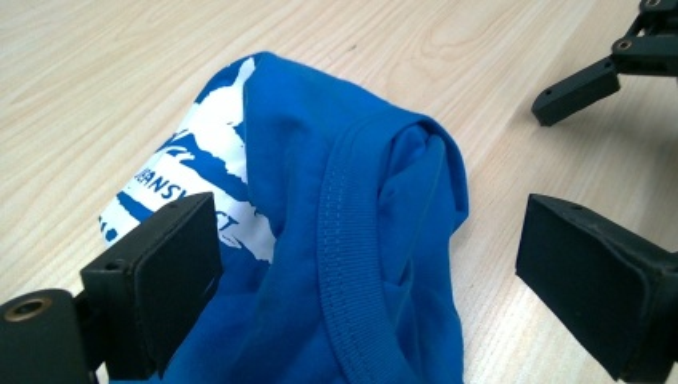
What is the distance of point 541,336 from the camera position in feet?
0.493

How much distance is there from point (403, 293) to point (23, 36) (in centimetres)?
30.7

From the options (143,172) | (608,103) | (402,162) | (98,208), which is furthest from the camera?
(608,103)

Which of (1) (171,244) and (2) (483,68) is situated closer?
(1) (171,244)

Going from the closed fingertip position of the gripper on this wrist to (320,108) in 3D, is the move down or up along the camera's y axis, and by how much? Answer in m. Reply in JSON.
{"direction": "up", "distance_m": 0.038}

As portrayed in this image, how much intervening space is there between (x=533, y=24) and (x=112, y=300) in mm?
295

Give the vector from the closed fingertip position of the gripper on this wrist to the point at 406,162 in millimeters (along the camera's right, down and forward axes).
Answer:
(16, -19, 18)

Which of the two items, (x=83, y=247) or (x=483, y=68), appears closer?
(x=83, y=247)

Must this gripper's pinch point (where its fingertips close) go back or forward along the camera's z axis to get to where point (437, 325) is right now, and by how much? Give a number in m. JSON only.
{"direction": "forward", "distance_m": 0.019}

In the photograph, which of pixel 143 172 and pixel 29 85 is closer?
pixel 143 172

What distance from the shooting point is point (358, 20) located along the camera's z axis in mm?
249

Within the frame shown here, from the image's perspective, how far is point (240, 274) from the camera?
142 millimetres

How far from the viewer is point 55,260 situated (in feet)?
0.535

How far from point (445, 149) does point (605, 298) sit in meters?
0.100

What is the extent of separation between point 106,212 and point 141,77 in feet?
0.364

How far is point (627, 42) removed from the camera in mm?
167

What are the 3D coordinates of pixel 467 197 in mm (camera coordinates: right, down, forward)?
(62, 3, 166)

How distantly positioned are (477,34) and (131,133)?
0.768ft

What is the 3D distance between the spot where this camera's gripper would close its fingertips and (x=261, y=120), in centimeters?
4.8

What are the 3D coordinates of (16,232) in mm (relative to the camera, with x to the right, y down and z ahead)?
(-159, 20, 170)

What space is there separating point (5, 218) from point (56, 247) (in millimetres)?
35

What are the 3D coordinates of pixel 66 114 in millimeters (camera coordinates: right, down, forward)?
(-163, -46, 205)

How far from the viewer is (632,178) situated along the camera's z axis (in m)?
0.189

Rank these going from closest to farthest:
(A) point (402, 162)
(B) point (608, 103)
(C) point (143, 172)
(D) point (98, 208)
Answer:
(A) point (402, 162), (C) point (143, 172), (D) point (98, 208), (B) point (608, 103)

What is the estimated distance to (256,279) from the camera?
0.471 feet

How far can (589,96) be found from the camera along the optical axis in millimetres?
183

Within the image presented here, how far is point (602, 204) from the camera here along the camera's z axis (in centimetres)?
18.1
